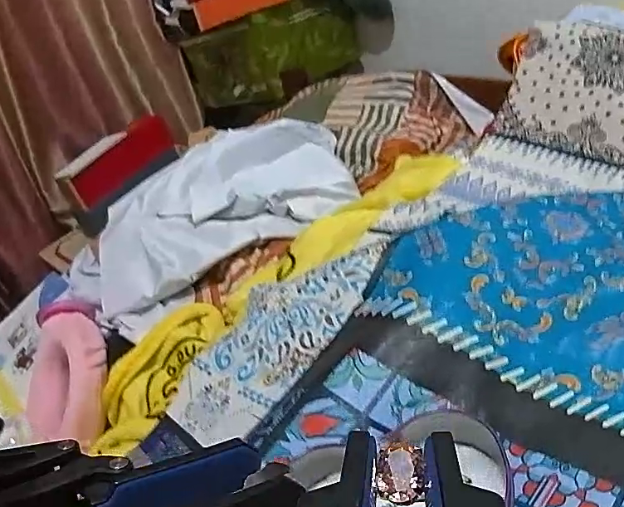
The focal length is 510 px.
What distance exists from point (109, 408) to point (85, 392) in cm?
4.1

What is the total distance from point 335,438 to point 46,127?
168.2 centimetres

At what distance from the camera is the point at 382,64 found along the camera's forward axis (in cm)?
177.6

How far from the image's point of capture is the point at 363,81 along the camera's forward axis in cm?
110.6

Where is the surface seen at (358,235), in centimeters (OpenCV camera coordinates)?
(4.2, -1.7, 47.3)

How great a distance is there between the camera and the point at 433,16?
1.524 meters

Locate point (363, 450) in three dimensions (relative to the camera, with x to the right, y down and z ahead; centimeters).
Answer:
(1.1, 4.3, 10.6)

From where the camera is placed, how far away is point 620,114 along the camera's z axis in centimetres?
47.1

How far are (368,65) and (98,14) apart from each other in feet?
3.291

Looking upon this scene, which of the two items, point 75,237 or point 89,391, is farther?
point 75,237

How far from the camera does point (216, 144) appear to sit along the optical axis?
36.07 inches

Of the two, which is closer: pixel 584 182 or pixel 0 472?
pixel 0 472

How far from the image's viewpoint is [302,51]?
60.97 inches

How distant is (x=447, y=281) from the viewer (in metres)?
0.294

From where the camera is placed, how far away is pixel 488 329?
269 millimetres

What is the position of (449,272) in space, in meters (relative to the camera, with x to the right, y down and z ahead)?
(0.081, 0.011, 0.298)

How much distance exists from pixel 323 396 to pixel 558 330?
0.136m

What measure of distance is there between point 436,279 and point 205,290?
44.5 centimetres

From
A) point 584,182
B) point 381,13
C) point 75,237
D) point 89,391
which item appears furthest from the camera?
point 381,13

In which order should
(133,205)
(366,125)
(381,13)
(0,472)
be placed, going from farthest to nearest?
(381,13)
(366,125)
(133,205)
(0,472)

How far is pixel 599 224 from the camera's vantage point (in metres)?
0.320

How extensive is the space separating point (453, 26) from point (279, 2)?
21.79 inches

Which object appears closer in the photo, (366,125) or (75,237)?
(366,125)
